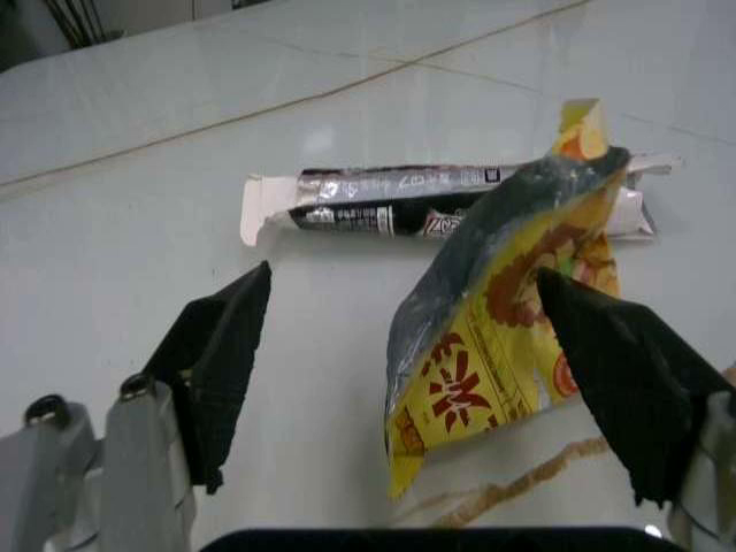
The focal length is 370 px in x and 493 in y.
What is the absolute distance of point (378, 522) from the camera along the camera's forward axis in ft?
0.395

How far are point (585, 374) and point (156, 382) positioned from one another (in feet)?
0.354

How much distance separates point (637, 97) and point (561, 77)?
51mm

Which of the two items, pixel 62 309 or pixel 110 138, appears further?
pixel 110 138

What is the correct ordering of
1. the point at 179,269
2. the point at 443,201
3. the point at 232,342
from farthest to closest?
the point at 179,269, the point at 443,201, the point at 232,342

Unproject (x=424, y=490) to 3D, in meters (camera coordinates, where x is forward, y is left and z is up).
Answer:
(0.125, -0.020, -0.053)

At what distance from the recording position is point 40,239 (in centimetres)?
26.8

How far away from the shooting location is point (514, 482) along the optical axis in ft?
0.399

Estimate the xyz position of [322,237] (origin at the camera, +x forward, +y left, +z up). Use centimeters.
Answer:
(21.2, 2.4, 1.8)

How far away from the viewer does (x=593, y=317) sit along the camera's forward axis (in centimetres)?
9.8

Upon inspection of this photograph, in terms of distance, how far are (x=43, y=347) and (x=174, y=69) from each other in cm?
34.1

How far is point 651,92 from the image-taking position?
241 millimetres

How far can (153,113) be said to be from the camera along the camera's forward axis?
0.377 meters

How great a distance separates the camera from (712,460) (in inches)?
2.73

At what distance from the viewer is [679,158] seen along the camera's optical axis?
19.9 cm

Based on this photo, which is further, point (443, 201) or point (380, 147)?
point (380, 147)

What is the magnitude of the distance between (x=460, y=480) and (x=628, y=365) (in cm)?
6.0
